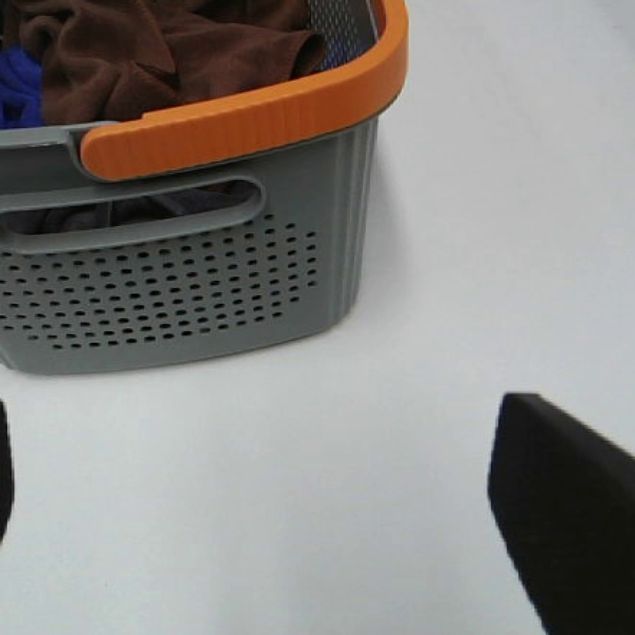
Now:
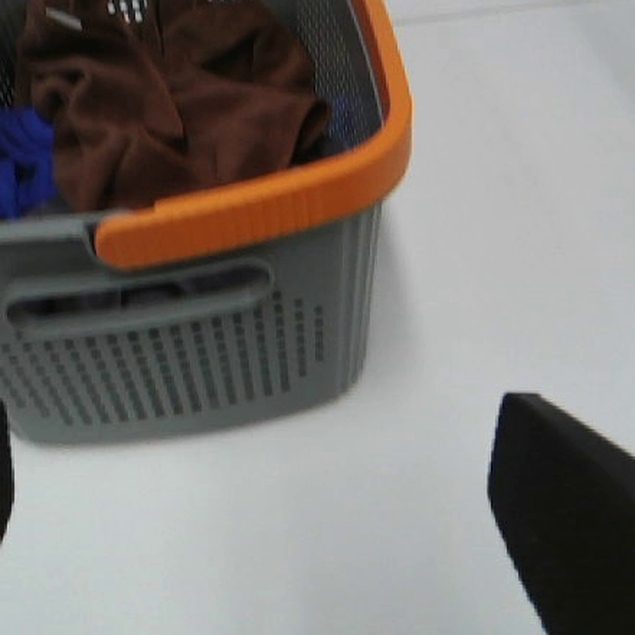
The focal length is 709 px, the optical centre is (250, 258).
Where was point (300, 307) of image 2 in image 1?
[292, 229]
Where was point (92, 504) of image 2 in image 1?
[82, 438]
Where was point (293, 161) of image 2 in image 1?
hidden
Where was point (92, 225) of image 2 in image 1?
[78, 133]
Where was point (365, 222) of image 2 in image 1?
[357, 140]
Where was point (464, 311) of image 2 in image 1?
[457, 253]
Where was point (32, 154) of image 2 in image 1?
[21, 92]
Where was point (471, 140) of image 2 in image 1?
[467, 89]
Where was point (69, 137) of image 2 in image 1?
[58, 72]
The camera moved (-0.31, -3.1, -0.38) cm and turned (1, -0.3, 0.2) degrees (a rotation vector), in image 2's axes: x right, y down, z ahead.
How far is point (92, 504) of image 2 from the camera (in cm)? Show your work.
In image 1: (82, 438)
Lens distortion: small
Corrected for the turn = (82, 438) rotated by (-1, 0.3, -0.2) degrees = (86, 452)
Shift in y = 452 - 504 = -52 px
Pixels from centre = 452 - 258 = 194 px
Depth = (focal length * move down - pixels from centre * move ahead) / shift = (709 * (-3.1) - 194 * (-0.38)) / (-52) = (-2197.9 - (-73.72)) / (-52) = -2124.18 / (-52) = 40.8 cm
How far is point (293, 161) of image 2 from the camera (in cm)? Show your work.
In image 1: hidden, so can't triangulate
Depth by eye ~ 43.2 cm
